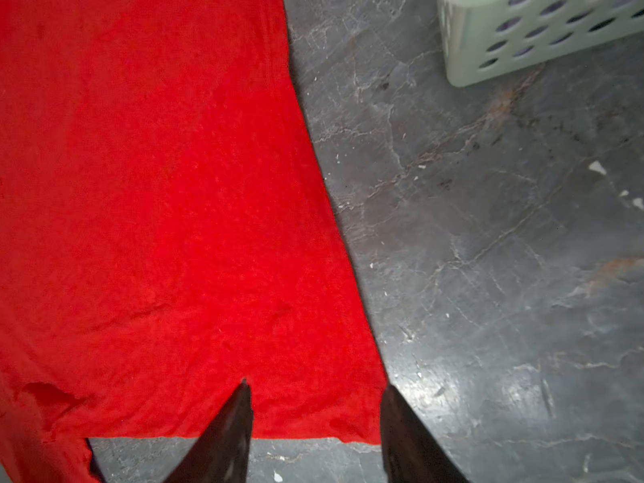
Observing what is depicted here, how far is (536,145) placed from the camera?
151mm

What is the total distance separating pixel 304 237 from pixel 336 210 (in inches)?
1.20

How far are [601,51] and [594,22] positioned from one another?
0.127 ft

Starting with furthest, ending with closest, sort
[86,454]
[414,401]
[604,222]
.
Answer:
[86,454]
[414,401]
[604,222]

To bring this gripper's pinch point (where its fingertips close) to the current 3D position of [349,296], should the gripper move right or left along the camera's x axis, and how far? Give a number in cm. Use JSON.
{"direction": "right", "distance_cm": 2.1}

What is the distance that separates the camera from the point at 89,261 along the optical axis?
0.280 meters

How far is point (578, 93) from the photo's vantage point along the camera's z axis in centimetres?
14.3

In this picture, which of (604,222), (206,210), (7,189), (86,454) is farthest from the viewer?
(7,189)

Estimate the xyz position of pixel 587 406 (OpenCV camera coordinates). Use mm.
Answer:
(145, 84, 150)

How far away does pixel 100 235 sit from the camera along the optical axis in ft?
0.892

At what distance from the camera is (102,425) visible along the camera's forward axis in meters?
0.284

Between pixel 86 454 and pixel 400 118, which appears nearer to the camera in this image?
pixel 400 118

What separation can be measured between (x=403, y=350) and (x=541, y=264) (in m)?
0.094

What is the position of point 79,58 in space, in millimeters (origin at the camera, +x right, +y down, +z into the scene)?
(-246, -174, 271)

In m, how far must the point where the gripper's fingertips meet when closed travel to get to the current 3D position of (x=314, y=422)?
0.134

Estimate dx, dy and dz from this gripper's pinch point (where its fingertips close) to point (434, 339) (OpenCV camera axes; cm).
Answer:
(7.4, 0.9, 8.0)

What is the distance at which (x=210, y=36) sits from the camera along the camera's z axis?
8.55 inches

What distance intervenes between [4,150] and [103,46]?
0.202m

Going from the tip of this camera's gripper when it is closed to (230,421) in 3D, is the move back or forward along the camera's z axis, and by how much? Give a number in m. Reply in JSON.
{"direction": "back", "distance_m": 0.020}

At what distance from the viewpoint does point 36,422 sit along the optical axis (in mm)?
331

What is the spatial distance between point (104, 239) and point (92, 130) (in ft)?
0.338

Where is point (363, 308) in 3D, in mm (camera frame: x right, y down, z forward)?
(28, 43, 187)

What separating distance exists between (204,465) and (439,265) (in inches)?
6.00

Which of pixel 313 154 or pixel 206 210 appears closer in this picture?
pixel 313 154

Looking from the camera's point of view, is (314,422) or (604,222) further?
(314,422)

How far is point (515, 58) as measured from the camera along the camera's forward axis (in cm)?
13.4

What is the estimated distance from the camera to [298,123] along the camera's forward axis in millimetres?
195
